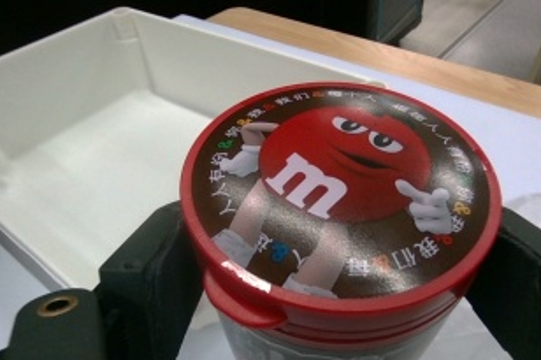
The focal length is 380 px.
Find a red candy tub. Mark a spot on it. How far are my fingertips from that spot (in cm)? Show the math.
Where the fingertips would meet: pixel (338, 239), depth ≈ 11.2 cm
Red candy tub: pixel (341, 194), depth ≈ 7.8 cm
Forward = object depth − fingertip depth = 7.8 − 11.2 = -3.4 cm
Right of the fingertips ≈ -0.2 cm
Down from the fingertips ≈ -1.2 cm
Straight-line distance = √(forward² + right² + down²) = √((-3.4)² + (-0.2)² + (-1.2)²) = 3.6 cm
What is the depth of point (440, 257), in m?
0.070
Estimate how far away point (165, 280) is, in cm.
7.5
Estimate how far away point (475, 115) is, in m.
0.357
